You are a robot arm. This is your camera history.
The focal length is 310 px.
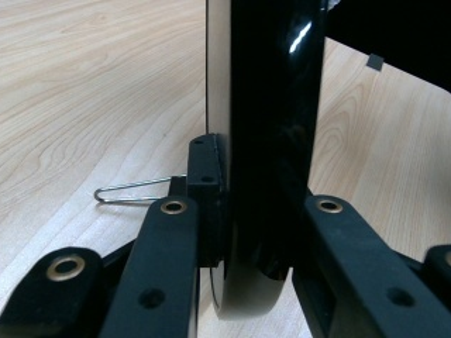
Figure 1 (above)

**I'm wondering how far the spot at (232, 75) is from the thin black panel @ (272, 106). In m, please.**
It comes to 0.010 m.

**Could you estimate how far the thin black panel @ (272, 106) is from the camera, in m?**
Its depth is about 0.059 m.

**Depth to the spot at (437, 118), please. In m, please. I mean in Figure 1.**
Looks like 0.372 m.

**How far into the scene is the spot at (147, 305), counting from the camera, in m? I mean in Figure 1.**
Approximately 0.052 m.

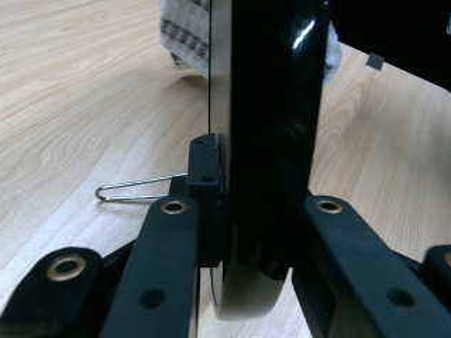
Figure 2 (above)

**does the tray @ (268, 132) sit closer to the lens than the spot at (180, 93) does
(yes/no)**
Yes

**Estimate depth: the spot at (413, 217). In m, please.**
Maybe 0.252 m.

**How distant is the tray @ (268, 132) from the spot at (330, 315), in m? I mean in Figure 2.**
I'd say 0.042 m.

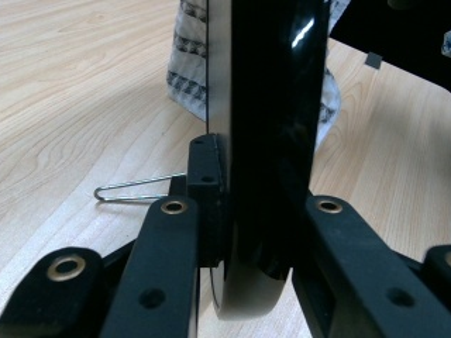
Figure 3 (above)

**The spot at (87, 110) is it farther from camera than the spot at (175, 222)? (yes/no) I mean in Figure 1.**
Yes

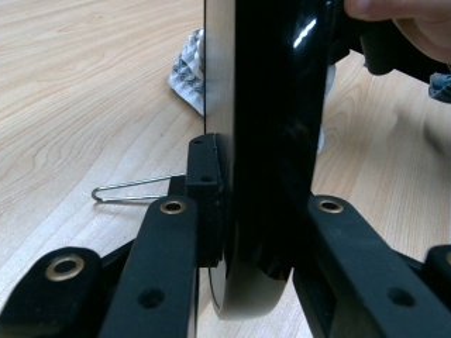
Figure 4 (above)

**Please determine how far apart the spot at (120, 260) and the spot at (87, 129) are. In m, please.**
approx 0.190 m

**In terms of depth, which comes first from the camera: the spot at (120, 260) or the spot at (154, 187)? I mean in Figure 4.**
The spot at (120, 260) is closer to the camera.

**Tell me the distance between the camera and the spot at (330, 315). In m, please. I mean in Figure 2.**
About 0.067 m from the camera.

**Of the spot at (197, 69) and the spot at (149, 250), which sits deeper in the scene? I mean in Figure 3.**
The spot at (197, 69) lies farther out.

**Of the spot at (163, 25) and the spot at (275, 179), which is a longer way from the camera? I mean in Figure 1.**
The spot at (163, 25), it's more distant.

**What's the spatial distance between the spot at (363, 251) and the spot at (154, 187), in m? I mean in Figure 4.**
About 0.167 m apart.

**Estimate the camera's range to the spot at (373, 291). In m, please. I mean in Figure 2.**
About 0.054 m.

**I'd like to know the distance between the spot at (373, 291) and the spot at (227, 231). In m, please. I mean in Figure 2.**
I get 0.034 m.

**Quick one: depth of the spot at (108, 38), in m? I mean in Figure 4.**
Maybe 0.331 m.

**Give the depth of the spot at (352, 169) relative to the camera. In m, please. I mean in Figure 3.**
Around 0.273 m.

